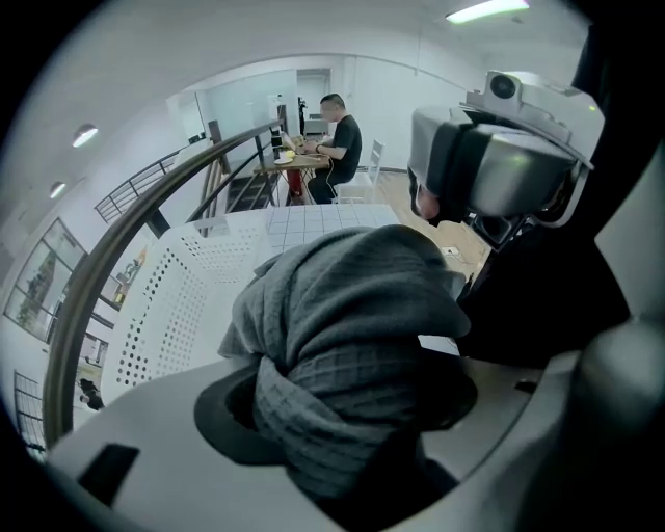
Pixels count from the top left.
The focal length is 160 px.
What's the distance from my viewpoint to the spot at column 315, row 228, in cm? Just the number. 57.6
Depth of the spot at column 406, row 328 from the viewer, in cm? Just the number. 8.3
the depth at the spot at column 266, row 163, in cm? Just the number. 115.7
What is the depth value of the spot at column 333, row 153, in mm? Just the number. 1207
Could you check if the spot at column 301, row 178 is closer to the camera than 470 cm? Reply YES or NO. YES
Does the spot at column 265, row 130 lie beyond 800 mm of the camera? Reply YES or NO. YES
